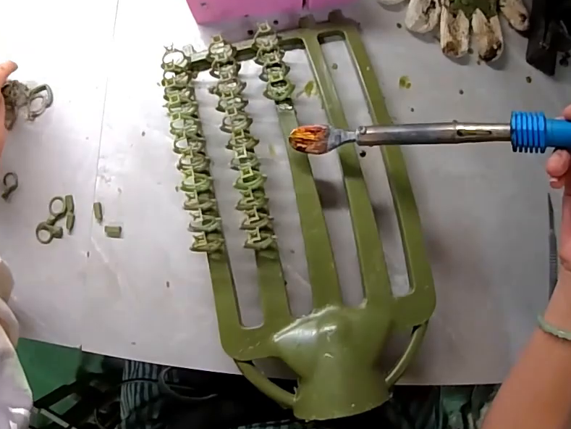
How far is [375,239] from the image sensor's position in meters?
0.361

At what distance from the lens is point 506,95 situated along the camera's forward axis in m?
0.416

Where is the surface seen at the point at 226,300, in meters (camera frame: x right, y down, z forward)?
(-0.046, 0.069, 0.352)

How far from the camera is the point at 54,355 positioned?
1.125 meters

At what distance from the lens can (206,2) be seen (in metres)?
0.374

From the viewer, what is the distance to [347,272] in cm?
38.4

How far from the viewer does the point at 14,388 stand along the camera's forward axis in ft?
0.967

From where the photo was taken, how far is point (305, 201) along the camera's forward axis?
36.7 cm

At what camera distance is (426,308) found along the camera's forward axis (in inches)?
13.91

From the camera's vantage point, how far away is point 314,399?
0.318m

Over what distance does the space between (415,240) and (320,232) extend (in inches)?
3.21

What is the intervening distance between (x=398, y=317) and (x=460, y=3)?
316 millimetres

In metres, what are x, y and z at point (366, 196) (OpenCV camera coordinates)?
(0.068, -0.014, 0.370)

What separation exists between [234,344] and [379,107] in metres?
0.237

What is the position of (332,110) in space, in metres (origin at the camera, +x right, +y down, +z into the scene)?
(0.045, -0.091, 0.394)

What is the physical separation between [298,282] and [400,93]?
0.199m
